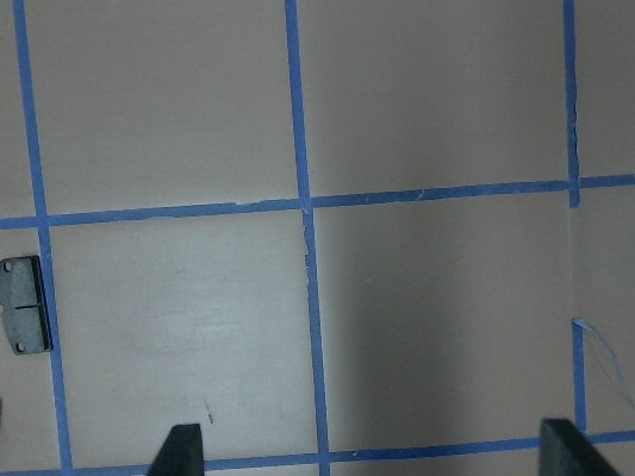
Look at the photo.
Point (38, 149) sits 0.50 metres from the camera.
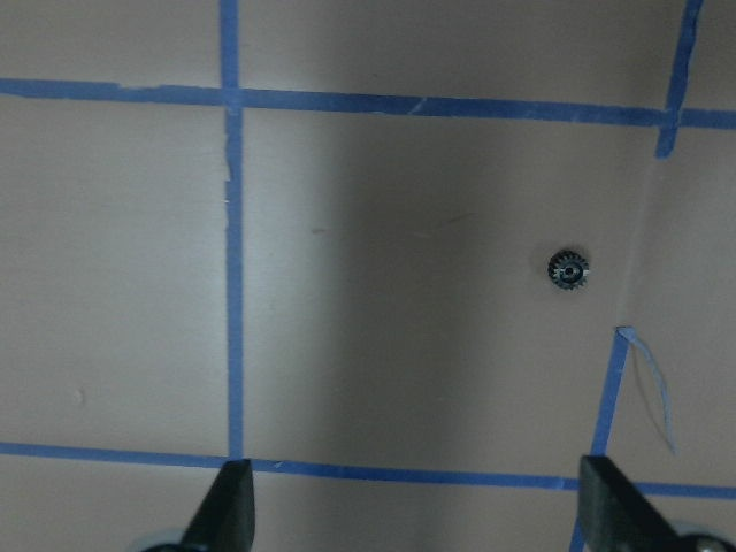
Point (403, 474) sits 0.37 metres from the camera.
